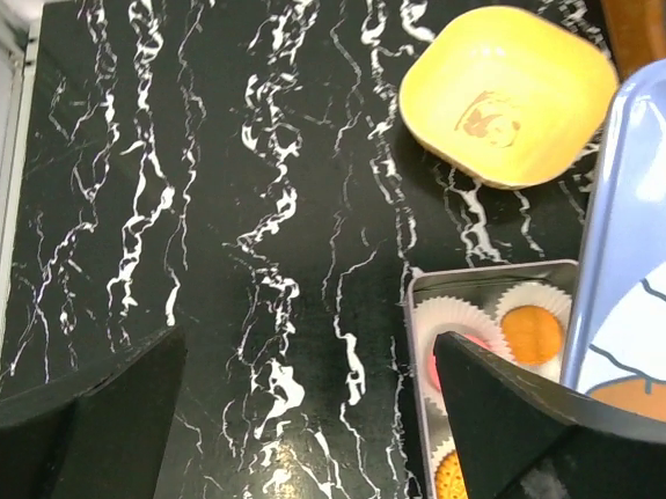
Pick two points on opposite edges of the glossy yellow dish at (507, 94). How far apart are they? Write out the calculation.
Real span ≈ 14.3 cm
Edge pixels: (427, 48), (587, 142)
Apparent span = √((587 - 427)² + (142 - 48)²) = 186 px
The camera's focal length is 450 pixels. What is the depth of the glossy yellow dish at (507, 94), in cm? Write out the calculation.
Depth = focal length · real span / apparent span = 450 · 14.3 / 186 = 34.6 cm
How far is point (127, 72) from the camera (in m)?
0.43
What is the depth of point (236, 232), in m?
0.38
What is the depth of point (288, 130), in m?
0.40
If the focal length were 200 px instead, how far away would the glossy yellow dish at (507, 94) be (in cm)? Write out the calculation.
Depth = focal length · real span / apparent span = 200 · 14.3 / 186 = 15.4 cm
